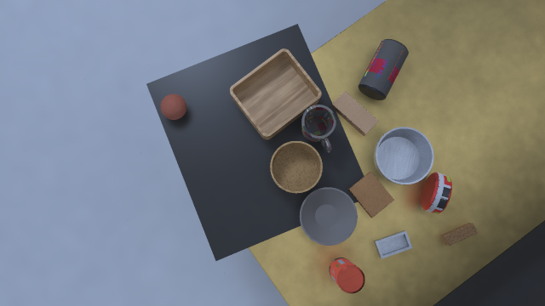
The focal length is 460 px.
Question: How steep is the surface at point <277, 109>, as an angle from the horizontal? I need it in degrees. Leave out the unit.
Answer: 0

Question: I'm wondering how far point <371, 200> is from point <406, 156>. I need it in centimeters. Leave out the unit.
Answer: 12.7

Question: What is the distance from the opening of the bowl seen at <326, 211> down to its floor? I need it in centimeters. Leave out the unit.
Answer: 3.4

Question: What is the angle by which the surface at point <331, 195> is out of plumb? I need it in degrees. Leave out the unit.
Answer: 43

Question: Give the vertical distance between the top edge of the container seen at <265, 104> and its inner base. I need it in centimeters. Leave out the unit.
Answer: 4.7

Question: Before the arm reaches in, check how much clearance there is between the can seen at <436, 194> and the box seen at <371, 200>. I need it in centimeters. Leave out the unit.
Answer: 5.7

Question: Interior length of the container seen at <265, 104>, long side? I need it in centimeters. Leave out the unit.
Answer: 14.6

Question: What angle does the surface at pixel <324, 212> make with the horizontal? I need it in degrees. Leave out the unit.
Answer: 0

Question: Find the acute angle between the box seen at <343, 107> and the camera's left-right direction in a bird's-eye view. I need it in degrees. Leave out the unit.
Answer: 43

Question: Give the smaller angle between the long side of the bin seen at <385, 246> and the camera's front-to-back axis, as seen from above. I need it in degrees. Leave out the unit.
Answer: 70

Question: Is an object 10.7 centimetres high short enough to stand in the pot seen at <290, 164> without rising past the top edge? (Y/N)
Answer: N

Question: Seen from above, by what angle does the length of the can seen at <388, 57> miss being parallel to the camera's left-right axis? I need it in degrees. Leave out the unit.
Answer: 62

